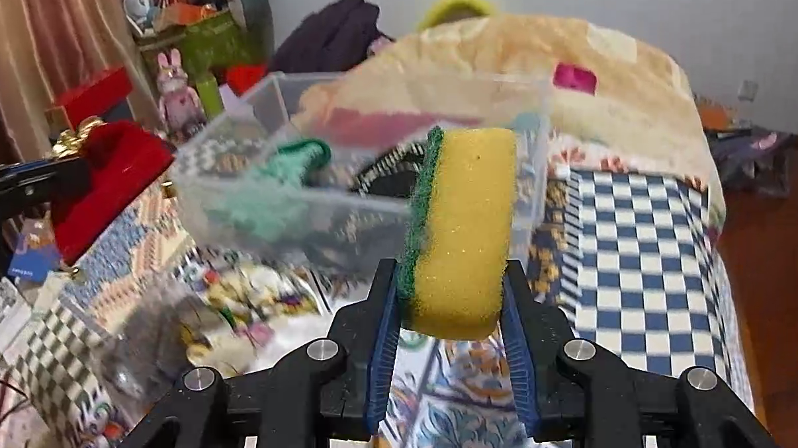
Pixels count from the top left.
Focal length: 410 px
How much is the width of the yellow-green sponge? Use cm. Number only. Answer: 2.9
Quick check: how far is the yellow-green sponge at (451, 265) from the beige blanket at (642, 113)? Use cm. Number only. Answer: 67.3
